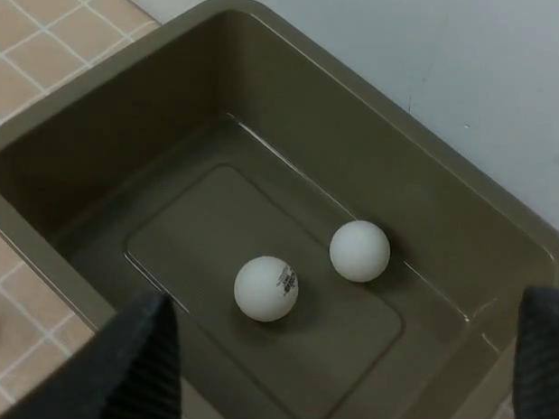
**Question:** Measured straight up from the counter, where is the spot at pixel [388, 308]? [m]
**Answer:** 0.000

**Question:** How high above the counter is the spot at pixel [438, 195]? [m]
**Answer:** 0.070

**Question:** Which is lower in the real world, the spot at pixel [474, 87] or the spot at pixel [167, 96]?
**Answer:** spot at pixel [167, 96]

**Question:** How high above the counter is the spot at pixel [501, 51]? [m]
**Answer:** 0.179

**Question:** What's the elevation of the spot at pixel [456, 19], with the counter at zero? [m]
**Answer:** 0.180

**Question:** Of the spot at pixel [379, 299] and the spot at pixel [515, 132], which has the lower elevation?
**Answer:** spot at pixel [379, 299]

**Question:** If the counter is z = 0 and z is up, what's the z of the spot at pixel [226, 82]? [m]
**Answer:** 0.033

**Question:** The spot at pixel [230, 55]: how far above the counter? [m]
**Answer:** 0.055

